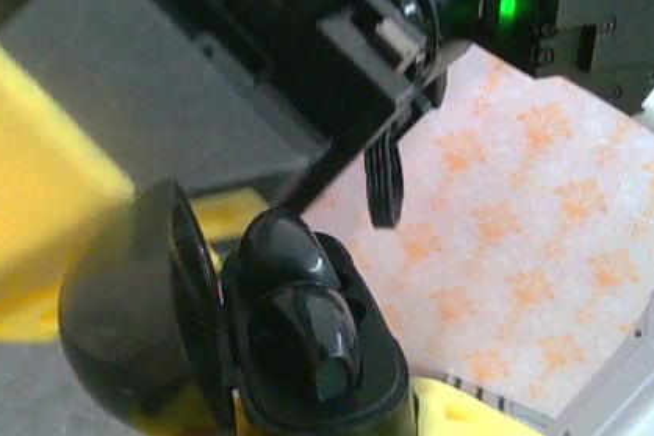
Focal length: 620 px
### Bucketing x into two bins where bin 0 is the right half, which does the lid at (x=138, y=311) fall in, column 0 or column 1?
column 1

### Is the glossy black earbud at (x=302, y=330)'s pixel column index in the image lower than the lid's?
no

